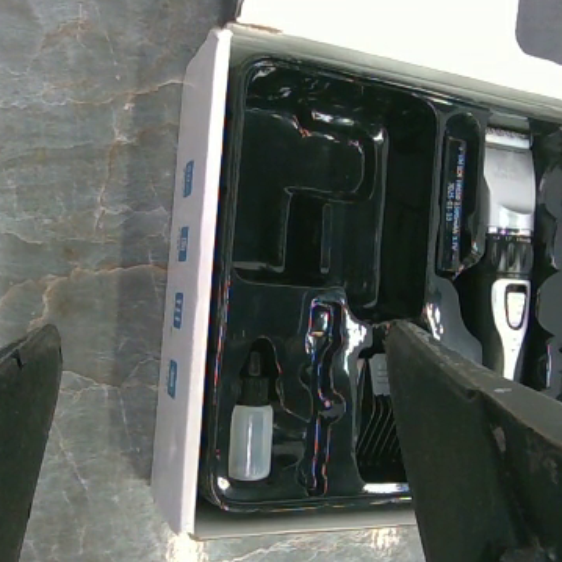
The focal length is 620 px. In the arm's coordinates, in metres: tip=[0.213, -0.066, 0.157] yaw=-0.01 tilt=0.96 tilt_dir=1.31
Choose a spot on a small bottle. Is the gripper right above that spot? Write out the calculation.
Small bottle: at (249, 450)
Spot straight below the gripper: (121, 316)
Gap right in the image ≈ 0.045 m
Gap up in the image ≈ -0.056 m
Image right, in the arm's axes = (cos(yaw), sin(yaw)) = (cos(-0.01), sin(-0.01)) = (1.000, -0.010)
Image up, in the arm's axes = (-sin(yaw), cos(yaw)) = (0.010, 1.000)
Move = gap right × image right + gap up × image up = 0.045 × (1.000, -0.010) + (-0.056) × (0.010, 1.000) = (0.044, -0.056) m
Target = tip + move = (0.213, -0.066) + (0.044, -0.056) = (0.257, -0.122) m
Distance to move = √(0.044² + (-0.056)²) = 0.071 m
Lined up (within 0.02 m)? 0.071 ≥ 0.02, so no
